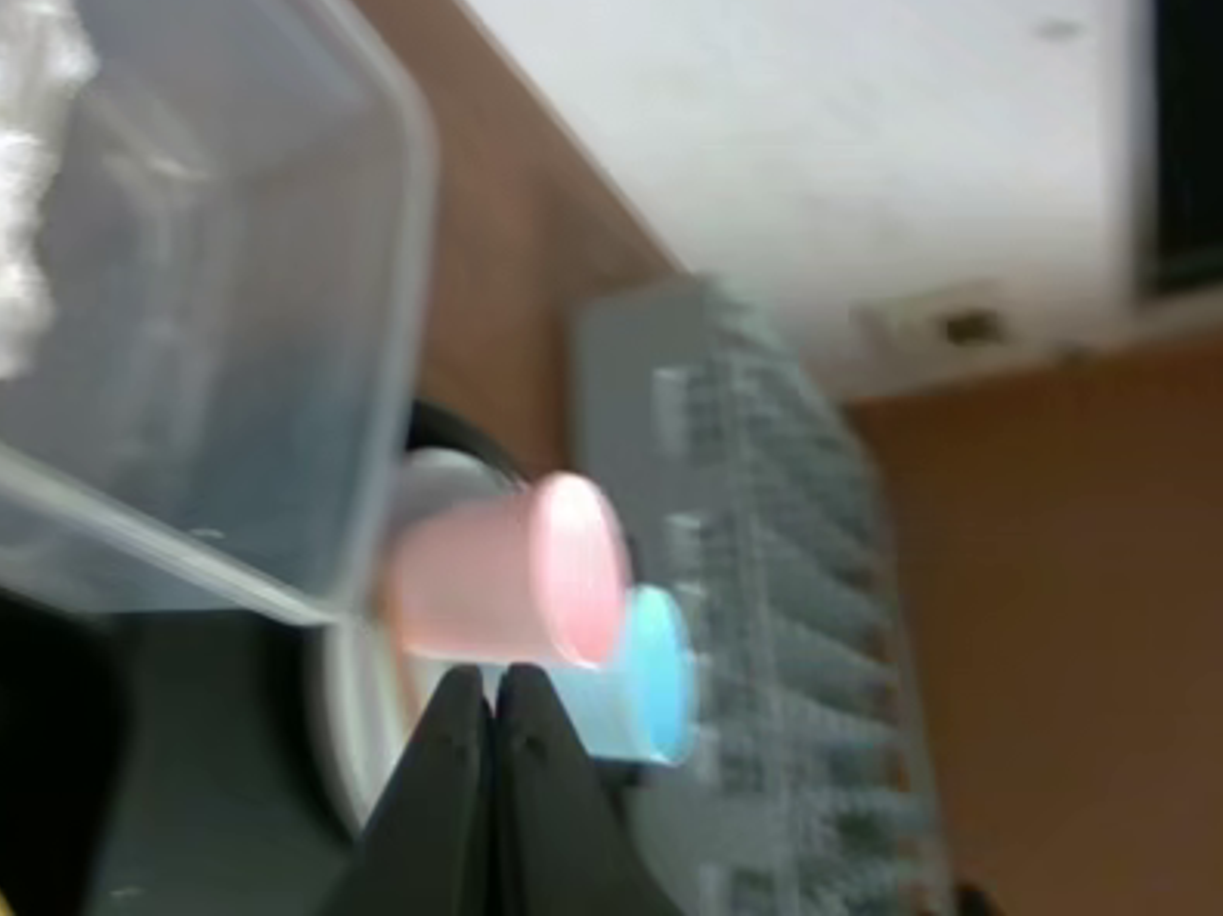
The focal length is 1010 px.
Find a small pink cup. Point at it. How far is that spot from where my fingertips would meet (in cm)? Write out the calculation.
Where the fingertips would meet: at (493, 717), depth ≈ 9.5 cm
Small pink cup: at (506, 586), depth ≈ 36.8 cm
Ahead = object depth - fingertip depth = 36.8 - 9.5 = 27.3 cm
Right of the fingertips ≈ 0.2 cm
Down from the fingertips ≈ 4.8 cm
Total distance = √(ahead² + right² + down²) = √(27.3² + 0.2² + 4.8²) = 27.7 cm
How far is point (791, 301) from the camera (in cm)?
101.6
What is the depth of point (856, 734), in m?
0.801
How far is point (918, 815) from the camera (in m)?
0.933
